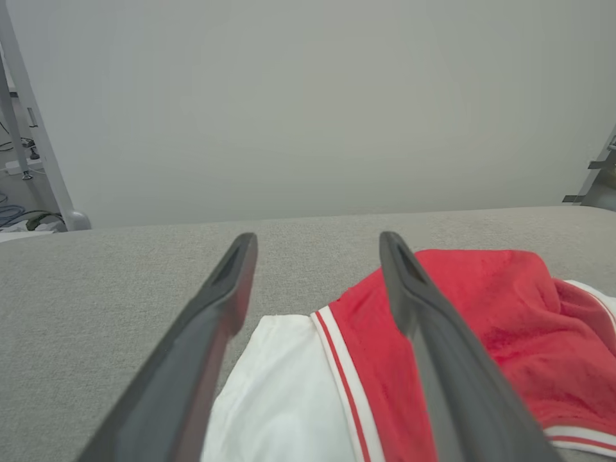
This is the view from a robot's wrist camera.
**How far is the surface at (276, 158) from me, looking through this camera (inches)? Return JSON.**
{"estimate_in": 25.0}

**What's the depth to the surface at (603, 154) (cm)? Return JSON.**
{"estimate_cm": 72.1}

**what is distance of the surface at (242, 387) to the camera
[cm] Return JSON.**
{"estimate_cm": 23.2}

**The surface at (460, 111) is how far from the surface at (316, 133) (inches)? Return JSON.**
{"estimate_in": 11.6}

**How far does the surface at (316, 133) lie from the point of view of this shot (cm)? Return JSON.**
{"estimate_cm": 61.7}

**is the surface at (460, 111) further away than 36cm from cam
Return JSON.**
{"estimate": true}

